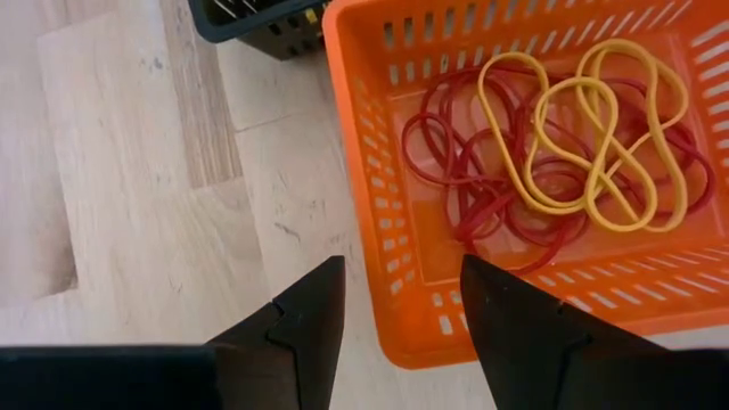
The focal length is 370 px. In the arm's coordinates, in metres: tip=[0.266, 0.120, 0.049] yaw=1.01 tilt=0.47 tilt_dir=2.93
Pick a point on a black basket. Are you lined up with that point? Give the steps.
Black basket: pixel (275, 24)
Where the gripper would land: (405, 265)
Error right in the picture ≈ -0.043 m
Error up in the picture ≈ 0.082 m
Picture right, in the arm's axes = (cos(yaw), sin(yaw)) = (cos(1.01), sin(1.01)) = (0.532, 0.847)
Picture up, in the arm's axes = (-sin(yaw), cos(yaw)) = (-0.847, 0.532)
Move = error right × picture right + error up × picture up = -0.043 × (0.532, 0.847) + 0.082 × (-0.847, 0.532) = (-0.092, 0.007) m
Target = tip + move = (0.266, 0.120) + (-0.092, 0.007) = (0.174, 0.127) m
Distance to move = √((-0.092)² + 0.007²) = 0.092 m
Lined up (within 0.02 m)? 0.092 ≥ 0.02, so no
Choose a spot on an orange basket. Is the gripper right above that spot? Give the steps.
Orange basket: pixel (644, 278)
Where the gripper would land: (405, 265)
Error right in the picture ≈ 0.080 m
Error up in the picture ≈ -0.005 m
Picture right, in the arm's axes = (cos(yaw), sin(yaw)) = (cos(1.01), sin(1.01)) = (0.532, 0.847)
Picture up, in the arm's axes = (-sin(yaw), cos(yaw)) = (-0.847, 0.532)
Move = error right × picture right + error up × picture up = 0.080 × (0.532, 0.847) + (-0.005) × (-0.847, 0.532) = (0.047, 0.065) m
Target = tip + move = (0.266, 0.120) + (0.047, 0.065) = (0.313, 0.185) m
Distance to move = √(0.047² + 0.065²) = 0.080 m
Lined up (within 0.02 m)? 0.080 ≥ 0.02, so no
